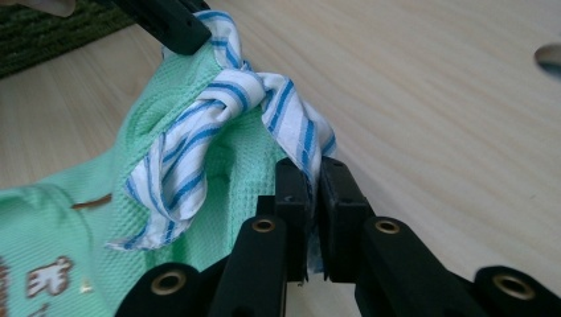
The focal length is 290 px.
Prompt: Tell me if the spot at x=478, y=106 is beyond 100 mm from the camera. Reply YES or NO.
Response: YES.

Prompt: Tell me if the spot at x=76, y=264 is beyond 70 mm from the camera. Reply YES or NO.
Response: YES.

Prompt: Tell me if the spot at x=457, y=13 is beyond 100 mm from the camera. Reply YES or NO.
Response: YES.

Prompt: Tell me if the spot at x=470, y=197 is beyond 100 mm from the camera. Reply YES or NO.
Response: YES.

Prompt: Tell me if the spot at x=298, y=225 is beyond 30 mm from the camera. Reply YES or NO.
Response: YES.

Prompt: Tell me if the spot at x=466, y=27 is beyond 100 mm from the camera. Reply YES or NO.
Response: YES.

